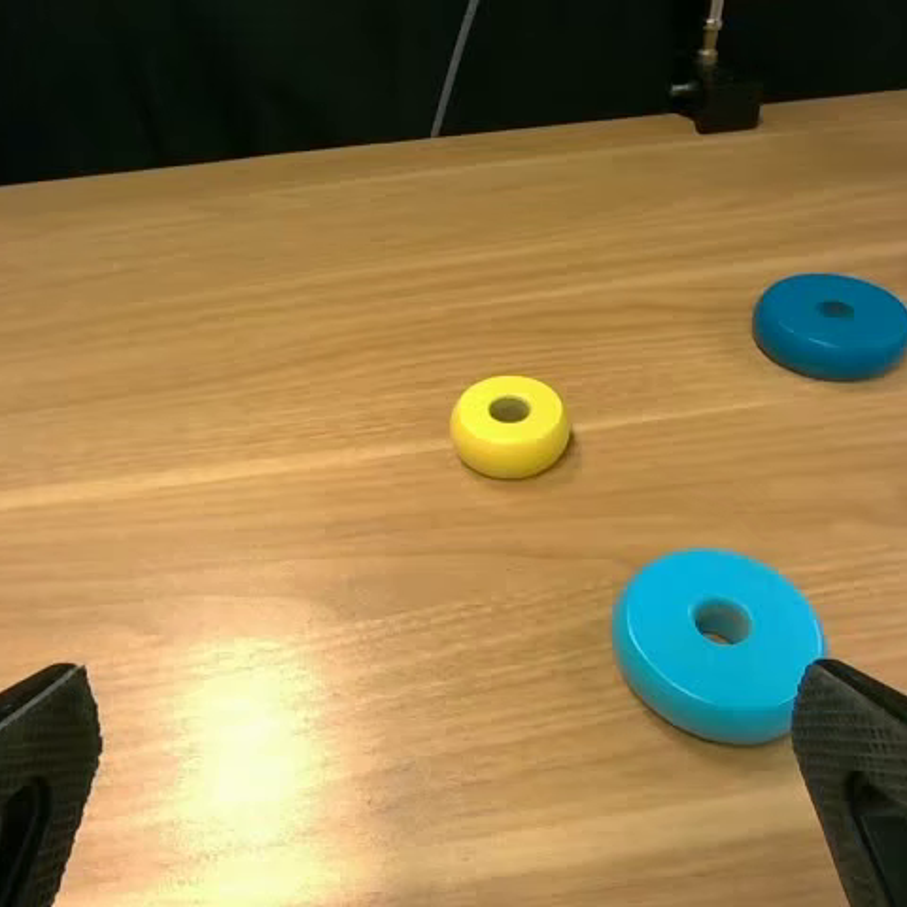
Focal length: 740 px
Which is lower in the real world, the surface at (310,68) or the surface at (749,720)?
surface at (749,720)
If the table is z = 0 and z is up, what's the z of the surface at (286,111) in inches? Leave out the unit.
0.8
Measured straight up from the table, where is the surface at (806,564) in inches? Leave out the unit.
0.0
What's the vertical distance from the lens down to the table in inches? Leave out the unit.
8.3
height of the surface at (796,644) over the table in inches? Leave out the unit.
0.8
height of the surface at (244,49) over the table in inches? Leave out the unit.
2.6
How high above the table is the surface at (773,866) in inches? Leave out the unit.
0.0
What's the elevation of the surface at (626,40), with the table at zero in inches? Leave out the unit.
1.7
